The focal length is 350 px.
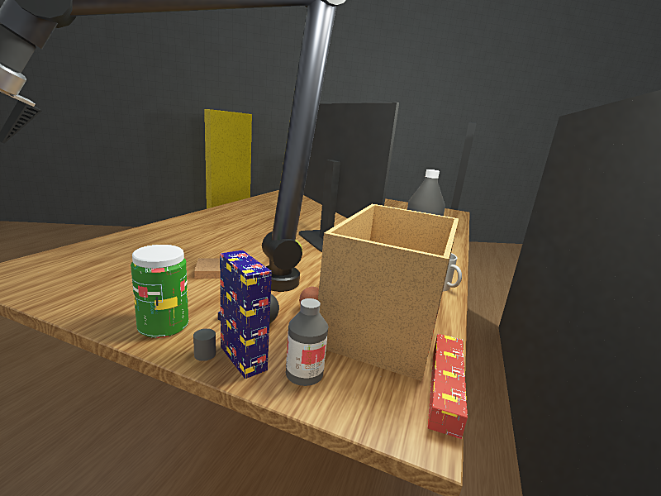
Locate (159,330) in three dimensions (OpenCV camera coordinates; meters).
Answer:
(-0.302, 0.145, 0.623)

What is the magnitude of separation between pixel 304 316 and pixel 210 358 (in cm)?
19.0

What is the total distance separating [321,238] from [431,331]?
28.80 inches

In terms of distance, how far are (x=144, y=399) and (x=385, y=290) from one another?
122.7 cm

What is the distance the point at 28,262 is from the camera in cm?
87.1

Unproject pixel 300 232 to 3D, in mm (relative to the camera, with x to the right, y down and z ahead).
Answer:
(-110, -56, 1287)

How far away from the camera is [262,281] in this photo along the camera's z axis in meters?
0.52

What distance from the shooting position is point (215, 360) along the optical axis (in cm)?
59.2

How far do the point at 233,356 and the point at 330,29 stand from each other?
662mm

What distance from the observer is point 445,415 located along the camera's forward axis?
18.90 inches

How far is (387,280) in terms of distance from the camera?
56.4 cm

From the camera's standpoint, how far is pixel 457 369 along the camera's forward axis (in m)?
0.57

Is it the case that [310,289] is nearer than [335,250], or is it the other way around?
[335,250]

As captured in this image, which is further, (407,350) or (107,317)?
(107,317)

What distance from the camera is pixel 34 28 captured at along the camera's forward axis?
511 mm

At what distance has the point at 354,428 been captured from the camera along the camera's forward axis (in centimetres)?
48.4

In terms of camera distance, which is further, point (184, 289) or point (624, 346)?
point (624, 346)
